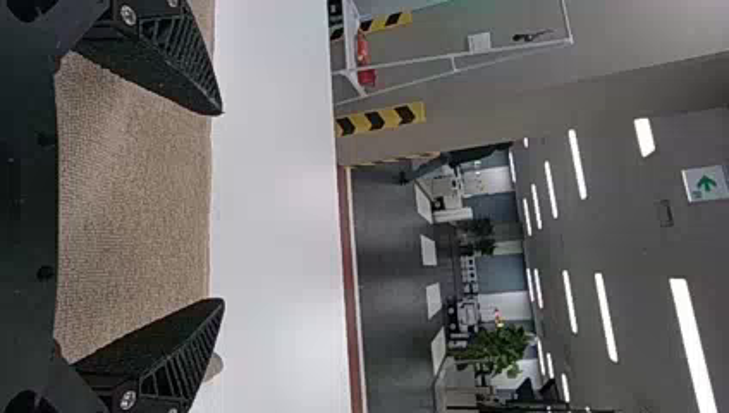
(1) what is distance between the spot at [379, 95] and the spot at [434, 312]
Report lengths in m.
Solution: 5.62
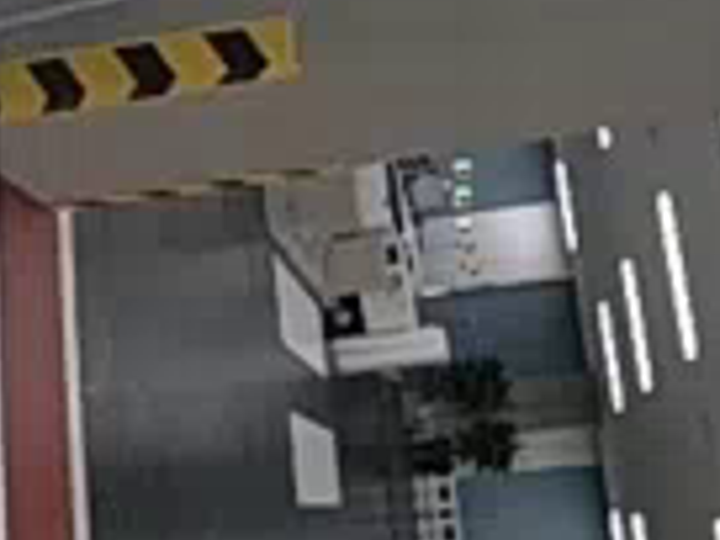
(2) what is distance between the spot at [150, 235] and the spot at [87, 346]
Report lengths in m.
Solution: 0.94
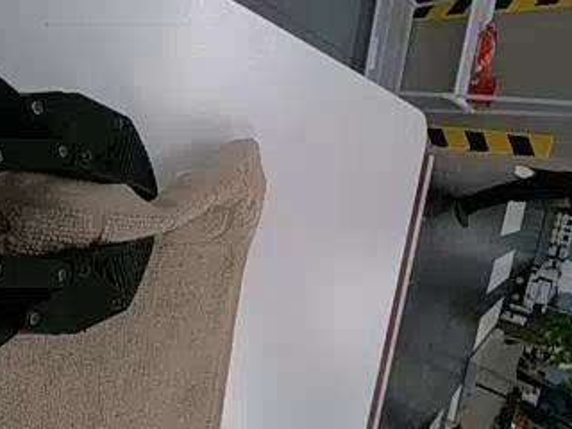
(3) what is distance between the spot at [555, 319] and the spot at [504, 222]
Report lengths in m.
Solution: 3.51
